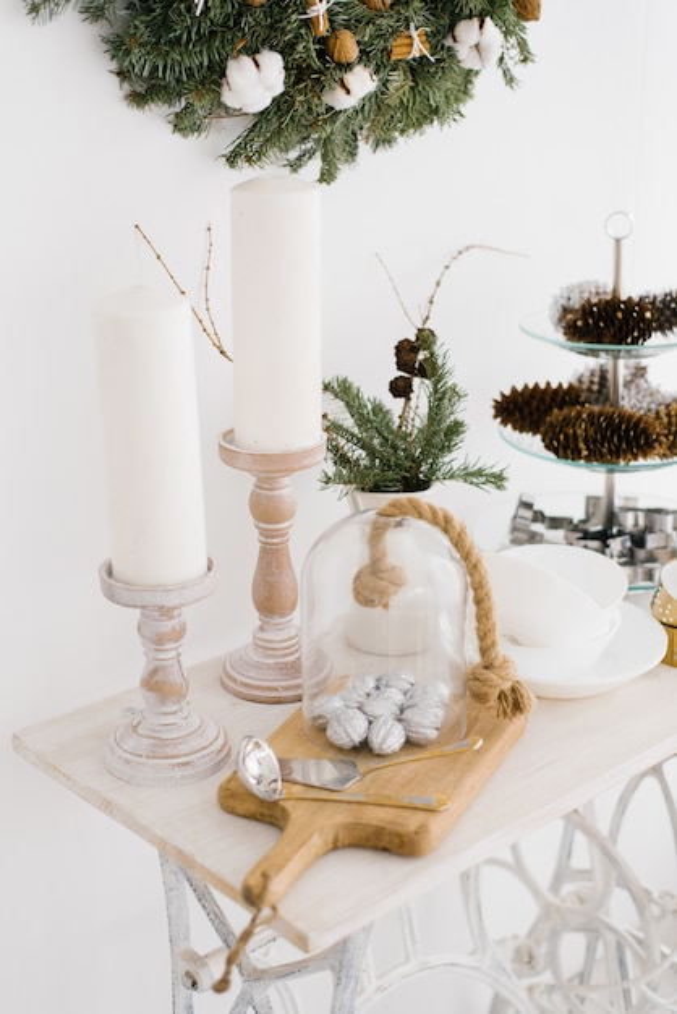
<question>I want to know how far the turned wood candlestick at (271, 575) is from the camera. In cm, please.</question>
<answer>141.9 centimeters.</answer>
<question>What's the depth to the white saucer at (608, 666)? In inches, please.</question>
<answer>About 56.4 inches.</answer>
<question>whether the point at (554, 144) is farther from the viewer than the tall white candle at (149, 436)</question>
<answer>yes</answer>
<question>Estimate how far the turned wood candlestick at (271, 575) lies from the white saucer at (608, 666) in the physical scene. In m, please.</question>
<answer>It comes to 0.256 meters.</answer>
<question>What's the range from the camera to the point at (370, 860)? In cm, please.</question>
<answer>It's roughly 122.2 centimeters from the lens.</answer>
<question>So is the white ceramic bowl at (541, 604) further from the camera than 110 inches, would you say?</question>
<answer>no</answer>
